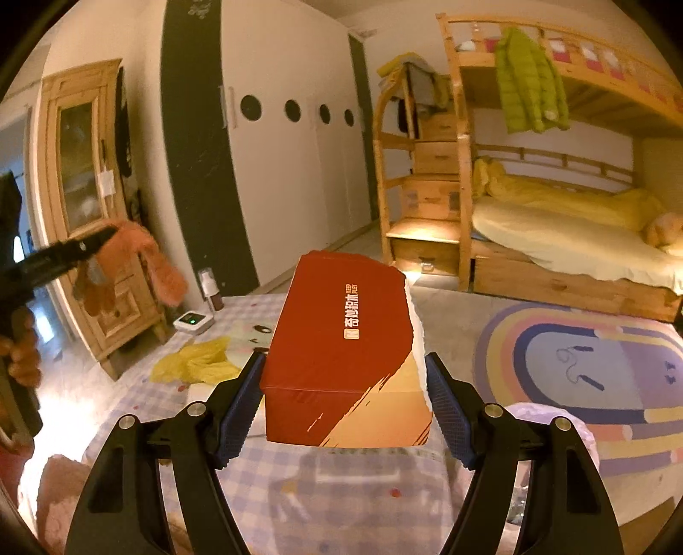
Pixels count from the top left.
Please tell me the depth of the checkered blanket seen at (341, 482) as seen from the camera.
0.193 meters
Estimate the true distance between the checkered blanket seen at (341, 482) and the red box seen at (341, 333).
0.164 meters
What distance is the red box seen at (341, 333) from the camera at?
0.129 meters
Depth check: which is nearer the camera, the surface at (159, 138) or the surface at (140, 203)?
the surface at (159, 138)
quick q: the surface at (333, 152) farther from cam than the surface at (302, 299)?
yes
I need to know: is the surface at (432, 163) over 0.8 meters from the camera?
yes
